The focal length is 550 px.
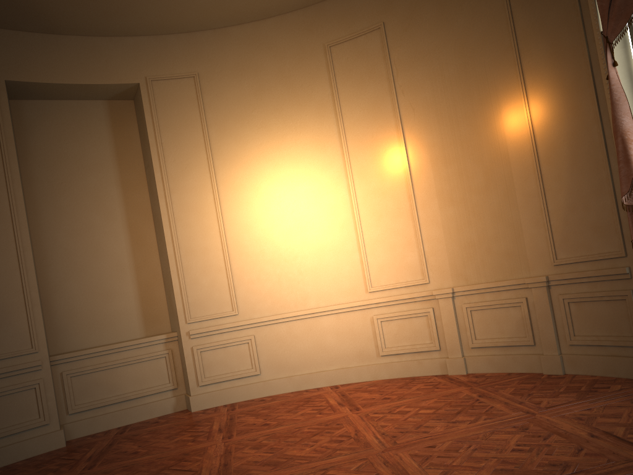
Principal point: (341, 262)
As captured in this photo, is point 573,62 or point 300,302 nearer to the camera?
point 573,62

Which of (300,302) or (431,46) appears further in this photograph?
(300,302)

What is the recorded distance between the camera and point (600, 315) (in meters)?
4.55

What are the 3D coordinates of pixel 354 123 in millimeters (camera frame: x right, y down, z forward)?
(140, -1540, 6056)

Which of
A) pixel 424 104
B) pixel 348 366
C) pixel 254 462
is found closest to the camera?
pixel 254 462

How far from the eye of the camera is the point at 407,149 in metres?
5.80

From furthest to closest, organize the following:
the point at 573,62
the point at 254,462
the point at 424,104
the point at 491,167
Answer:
the point at 424,104 > the point at 491,167 > the point at 573,62 > the point at 254,462

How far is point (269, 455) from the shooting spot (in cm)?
399

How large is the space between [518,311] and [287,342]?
8.42 feet

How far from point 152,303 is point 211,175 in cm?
167

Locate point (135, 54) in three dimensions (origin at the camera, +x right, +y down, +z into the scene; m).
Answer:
(-2.32, -2.35, 6.18)

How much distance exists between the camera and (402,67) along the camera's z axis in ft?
18.9

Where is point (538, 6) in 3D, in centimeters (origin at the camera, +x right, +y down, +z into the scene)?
(167, -218, 466)

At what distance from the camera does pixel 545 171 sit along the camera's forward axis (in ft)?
15.8

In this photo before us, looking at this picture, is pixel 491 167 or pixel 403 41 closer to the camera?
pixel 491 167

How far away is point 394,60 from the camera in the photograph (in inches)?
229

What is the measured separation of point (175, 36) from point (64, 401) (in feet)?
13.8

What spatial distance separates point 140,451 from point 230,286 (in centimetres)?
208

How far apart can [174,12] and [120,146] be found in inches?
66.4

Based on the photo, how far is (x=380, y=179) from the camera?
5968 mm

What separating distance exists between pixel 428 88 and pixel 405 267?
1864 millimetres

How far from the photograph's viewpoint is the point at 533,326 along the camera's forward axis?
5098mm

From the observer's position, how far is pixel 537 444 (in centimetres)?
329
